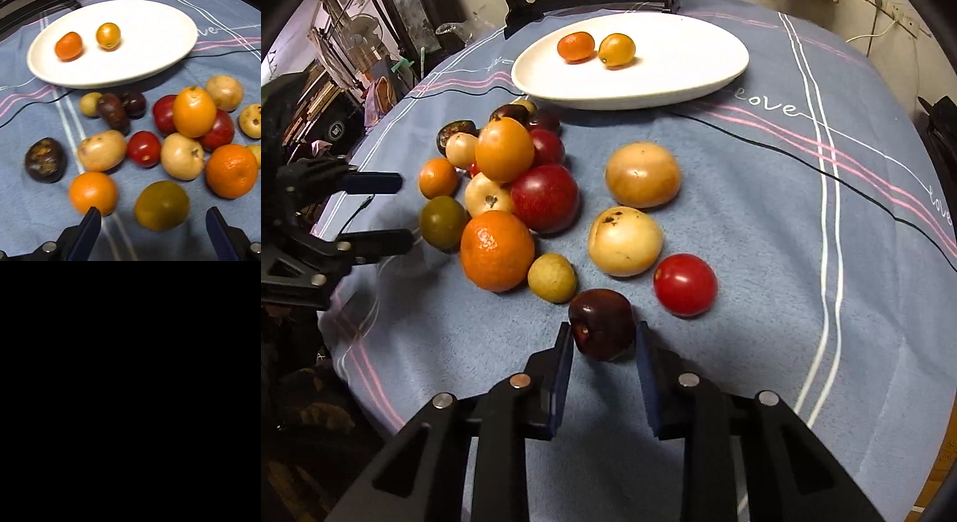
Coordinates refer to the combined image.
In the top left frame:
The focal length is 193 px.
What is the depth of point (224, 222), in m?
0.093
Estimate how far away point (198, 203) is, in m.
0.162
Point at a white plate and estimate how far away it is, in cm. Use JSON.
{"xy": [168, 42], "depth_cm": 25.3}
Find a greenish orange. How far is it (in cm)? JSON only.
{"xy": [162, 205], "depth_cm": 13.4}
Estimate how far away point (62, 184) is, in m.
0.170
